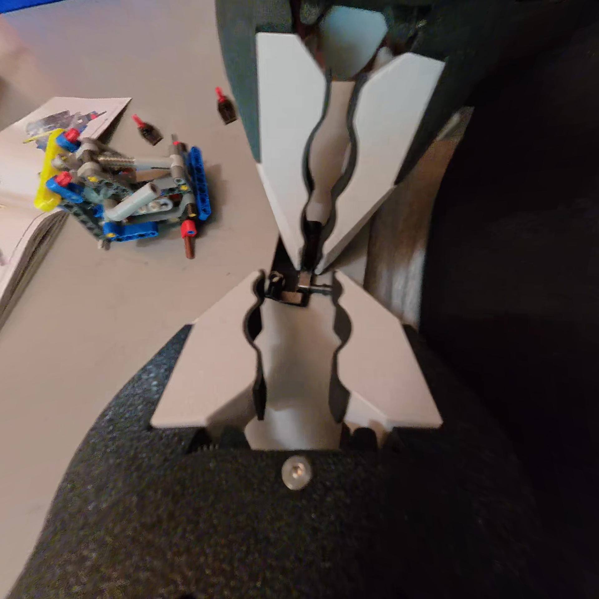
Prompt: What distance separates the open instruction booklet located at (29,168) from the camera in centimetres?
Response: Depth: 22.2cm.

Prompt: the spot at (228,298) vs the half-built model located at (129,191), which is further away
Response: The half-built model located at (129,191), it's more distant.

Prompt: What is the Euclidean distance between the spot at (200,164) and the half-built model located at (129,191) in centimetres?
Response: About 5.2cm apart.

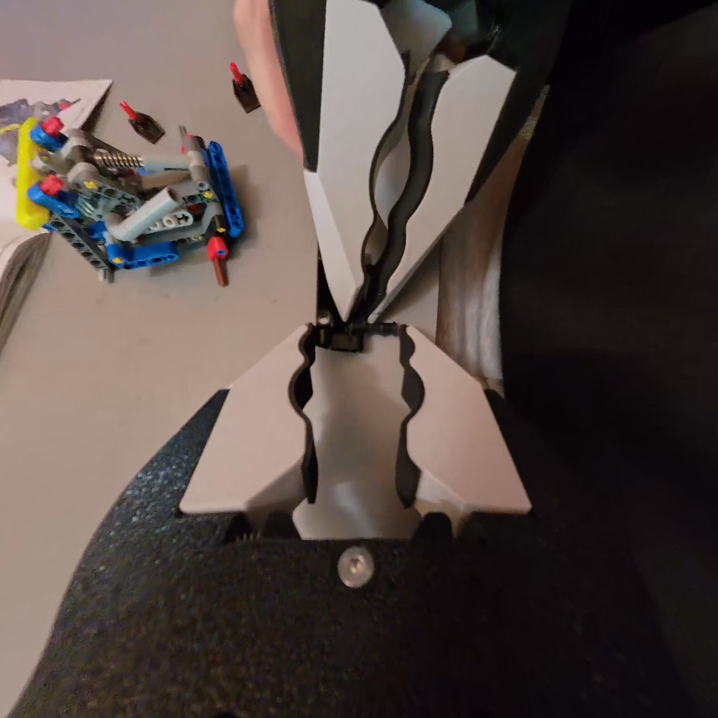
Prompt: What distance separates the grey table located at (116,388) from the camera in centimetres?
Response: Depth: 17.2cm.

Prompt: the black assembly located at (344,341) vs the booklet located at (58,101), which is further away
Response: The booklet, it's more distant.

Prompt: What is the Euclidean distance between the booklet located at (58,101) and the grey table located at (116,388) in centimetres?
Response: About 23.4cm apart.

